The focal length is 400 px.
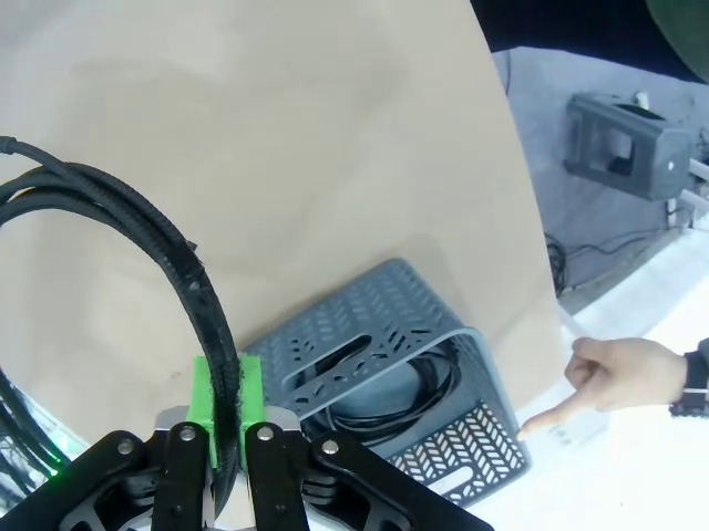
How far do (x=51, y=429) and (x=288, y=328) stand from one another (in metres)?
0.347

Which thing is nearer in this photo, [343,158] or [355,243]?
[343,158]

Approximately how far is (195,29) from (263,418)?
0.263 meters

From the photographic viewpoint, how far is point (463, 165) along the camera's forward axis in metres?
0.330

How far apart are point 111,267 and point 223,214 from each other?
112 mm

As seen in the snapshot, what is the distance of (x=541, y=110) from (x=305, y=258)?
128.0cm

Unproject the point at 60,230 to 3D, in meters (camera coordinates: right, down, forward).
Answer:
(-0.247, -0.036, 0.273)

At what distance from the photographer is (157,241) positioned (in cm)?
10.7

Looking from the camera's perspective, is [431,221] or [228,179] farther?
[431,221]

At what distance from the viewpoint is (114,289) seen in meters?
0.310

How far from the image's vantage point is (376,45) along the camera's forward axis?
0.266 meters

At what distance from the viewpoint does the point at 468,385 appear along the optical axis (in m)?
0.495

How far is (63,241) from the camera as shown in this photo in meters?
0.278

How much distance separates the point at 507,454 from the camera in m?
0.449

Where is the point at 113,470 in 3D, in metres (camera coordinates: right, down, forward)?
(-0.057, 0.047, 0.075)

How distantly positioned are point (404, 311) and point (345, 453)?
0.707 ft

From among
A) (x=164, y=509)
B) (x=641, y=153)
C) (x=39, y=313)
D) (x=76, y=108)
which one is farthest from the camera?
(x=641, y=153)

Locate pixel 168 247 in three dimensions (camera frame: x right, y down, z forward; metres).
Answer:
(-0.054, -0.008, 0.109)

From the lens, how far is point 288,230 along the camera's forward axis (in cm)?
32.4

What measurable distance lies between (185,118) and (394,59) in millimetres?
163

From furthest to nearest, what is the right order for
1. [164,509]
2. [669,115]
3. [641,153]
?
[669,115] > [641,153] > [164,509]

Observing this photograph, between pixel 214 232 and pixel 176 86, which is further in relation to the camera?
pixel 214 232

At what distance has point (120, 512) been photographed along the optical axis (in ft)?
0.256
